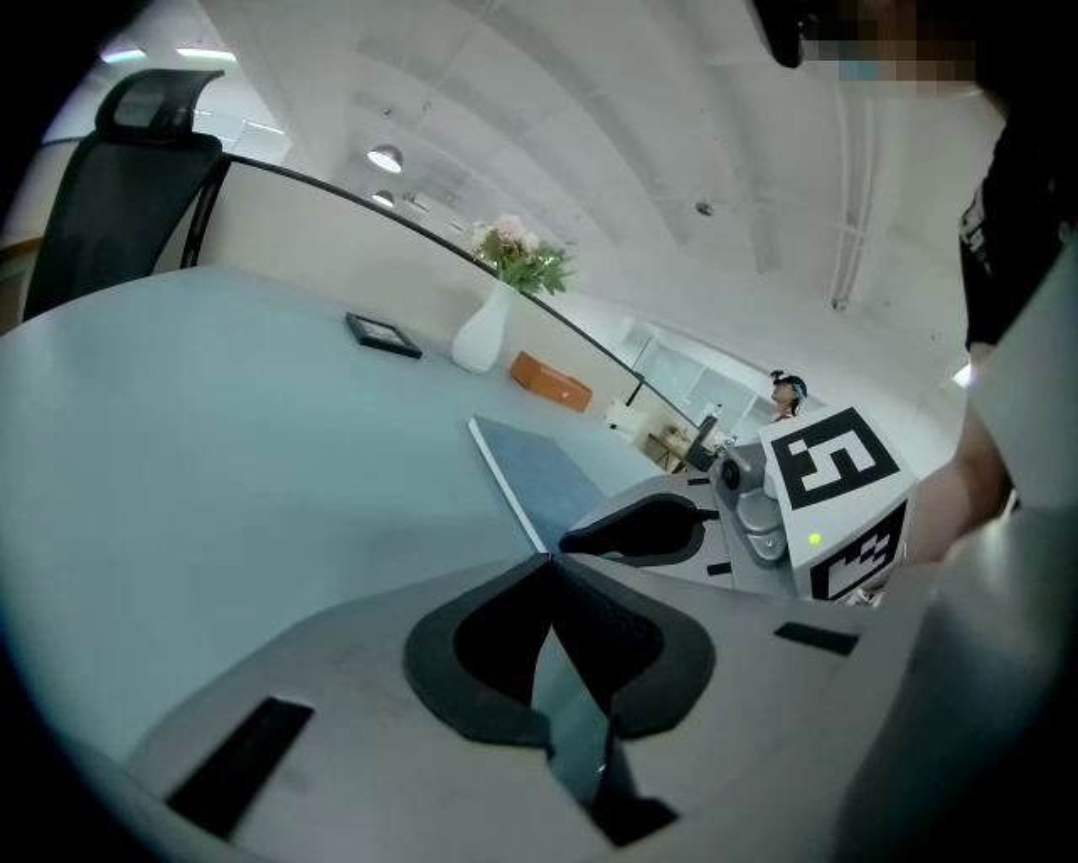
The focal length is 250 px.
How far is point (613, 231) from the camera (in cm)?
374.2
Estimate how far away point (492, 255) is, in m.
0.442
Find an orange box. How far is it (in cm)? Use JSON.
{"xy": [551, 380], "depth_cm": 70.0}
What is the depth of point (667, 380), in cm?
407.9
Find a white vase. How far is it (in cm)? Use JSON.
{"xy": [482, 334], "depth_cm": 50.9}
